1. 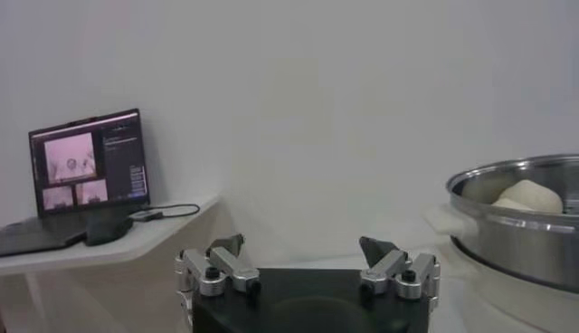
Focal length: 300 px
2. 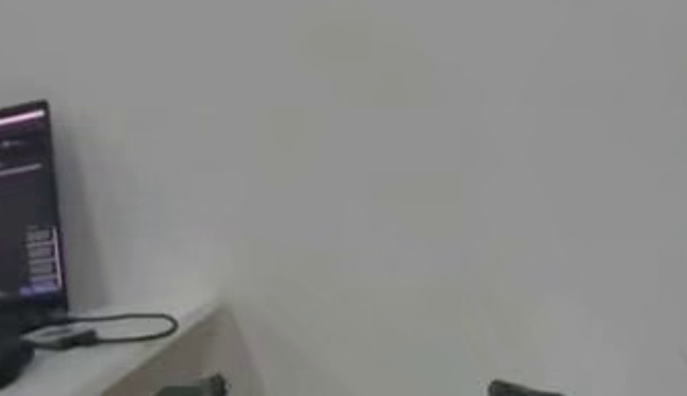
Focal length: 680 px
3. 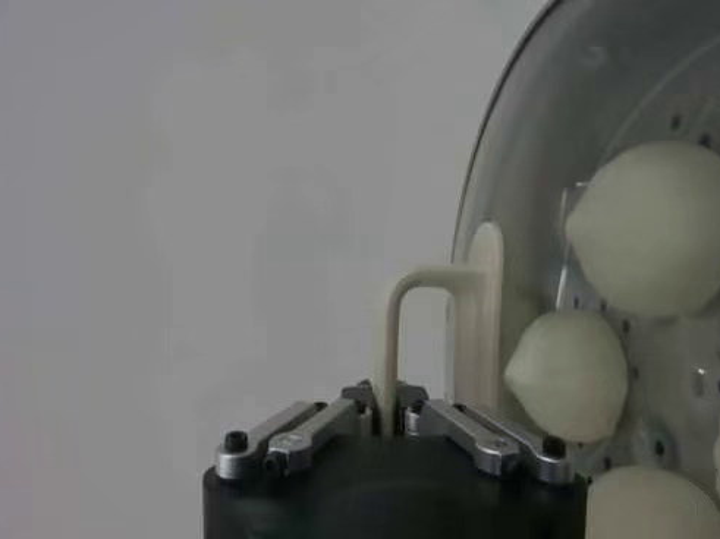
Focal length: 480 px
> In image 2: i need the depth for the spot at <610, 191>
27.3 inches
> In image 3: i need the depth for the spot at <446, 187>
19.9 inches
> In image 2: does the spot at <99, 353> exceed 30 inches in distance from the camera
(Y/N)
N
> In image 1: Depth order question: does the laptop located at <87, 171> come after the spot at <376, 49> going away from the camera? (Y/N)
Y
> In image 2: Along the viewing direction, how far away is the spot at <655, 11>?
26.5 inches
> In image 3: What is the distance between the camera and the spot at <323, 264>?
20.2 inches
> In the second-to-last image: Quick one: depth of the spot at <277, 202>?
30.0 inches
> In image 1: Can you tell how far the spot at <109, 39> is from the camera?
30.3 inches
